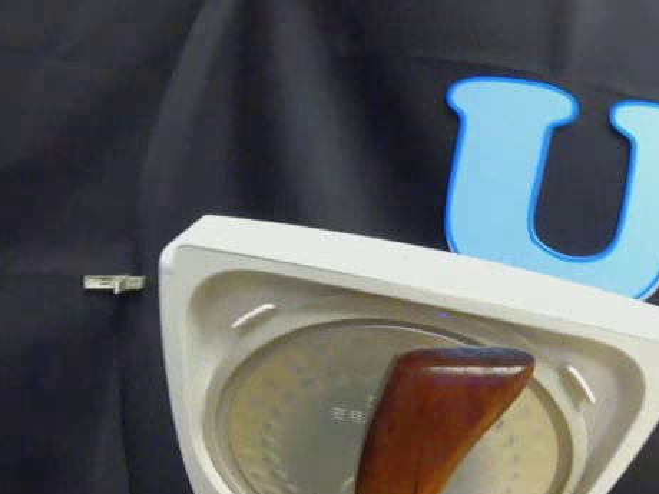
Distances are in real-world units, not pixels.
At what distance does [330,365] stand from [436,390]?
0.350 ft

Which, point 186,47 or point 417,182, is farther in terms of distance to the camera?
point 186,47

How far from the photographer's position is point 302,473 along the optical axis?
210mm

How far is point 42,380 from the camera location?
712 millimetres

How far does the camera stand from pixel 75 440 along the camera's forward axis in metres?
0.70

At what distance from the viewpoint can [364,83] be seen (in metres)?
0.61

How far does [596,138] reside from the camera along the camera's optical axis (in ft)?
1.54

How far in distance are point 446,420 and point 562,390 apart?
10.5cm

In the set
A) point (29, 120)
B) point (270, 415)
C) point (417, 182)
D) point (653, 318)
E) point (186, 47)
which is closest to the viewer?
point (653, 318)

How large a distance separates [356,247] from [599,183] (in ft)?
1.39

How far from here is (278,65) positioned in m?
0.61

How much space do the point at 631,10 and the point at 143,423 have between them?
1010 mm

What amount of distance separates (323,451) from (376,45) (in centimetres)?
59.7

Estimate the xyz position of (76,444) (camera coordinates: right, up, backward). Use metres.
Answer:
(-0.502, -0.394, -0.704)

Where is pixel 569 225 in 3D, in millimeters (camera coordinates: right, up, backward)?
(277, 37, -486)

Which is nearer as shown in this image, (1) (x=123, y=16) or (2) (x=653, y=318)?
(2) (x=653, y=318)

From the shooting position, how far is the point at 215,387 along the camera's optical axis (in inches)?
7.67

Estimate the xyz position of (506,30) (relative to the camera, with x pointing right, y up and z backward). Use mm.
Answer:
(217, 338, -516)

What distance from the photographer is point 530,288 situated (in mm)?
166

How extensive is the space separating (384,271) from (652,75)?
0.52 meters

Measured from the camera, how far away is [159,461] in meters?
0.67

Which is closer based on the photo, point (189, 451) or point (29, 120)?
point (189, 451)

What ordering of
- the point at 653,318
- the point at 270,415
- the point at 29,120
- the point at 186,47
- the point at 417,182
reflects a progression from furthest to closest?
the point at 29,120 → the point at 186,47 → the point at 417,182 → the point at 270,415 → the point at 653,318
